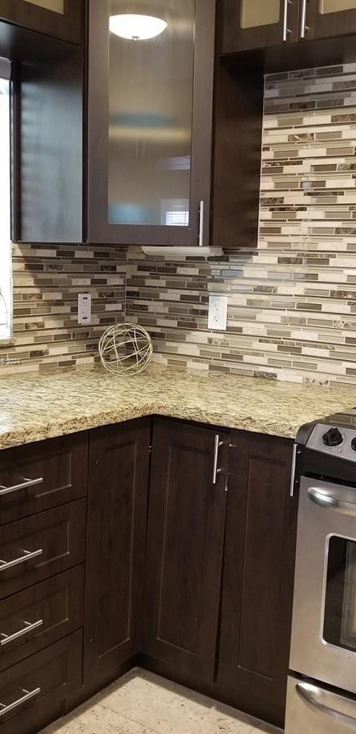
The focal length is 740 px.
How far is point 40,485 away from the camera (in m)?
1.91

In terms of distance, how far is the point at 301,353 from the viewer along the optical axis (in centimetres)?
257

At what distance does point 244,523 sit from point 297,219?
107 centimetres

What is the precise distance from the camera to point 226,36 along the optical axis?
2320 mm

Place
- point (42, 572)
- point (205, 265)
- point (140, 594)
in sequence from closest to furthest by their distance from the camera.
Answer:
1. point (42, 572)
2. point (140, 594)
3. point (205, 265)

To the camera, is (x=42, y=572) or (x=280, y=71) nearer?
(x=42, y=572)

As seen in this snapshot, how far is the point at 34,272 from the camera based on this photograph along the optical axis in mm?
2577

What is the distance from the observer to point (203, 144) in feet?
7.79

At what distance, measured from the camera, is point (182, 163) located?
2.38 m

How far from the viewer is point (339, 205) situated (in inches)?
96.3

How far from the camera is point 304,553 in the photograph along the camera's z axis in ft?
6.35

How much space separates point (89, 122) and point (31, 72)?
0.30 metres

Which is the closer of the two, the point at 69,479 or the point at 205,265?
the point at 69,479

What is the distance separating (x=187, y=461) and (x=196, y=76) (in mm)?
1207

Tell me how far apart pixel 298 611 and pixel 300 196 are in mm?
1348

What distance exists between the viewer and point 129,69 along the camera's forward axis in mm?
2321

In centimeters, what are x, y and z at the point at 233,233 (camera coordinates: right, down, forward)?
(19, -45, 250)

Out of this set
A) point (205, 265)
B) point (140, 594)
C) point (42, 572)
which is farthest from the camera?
point (205, 265)

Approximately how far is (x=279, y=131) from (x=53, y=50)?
0.80 m

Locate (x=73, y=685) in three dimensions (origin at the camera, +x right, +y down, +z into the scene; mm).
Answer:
(-297, 905, 2119)

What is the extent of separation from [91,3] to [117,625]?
1.90m

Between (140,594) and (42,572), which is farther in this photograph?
(140,594)

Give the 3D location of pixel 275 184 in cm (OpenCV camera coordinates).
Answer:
(34, -63, 258)
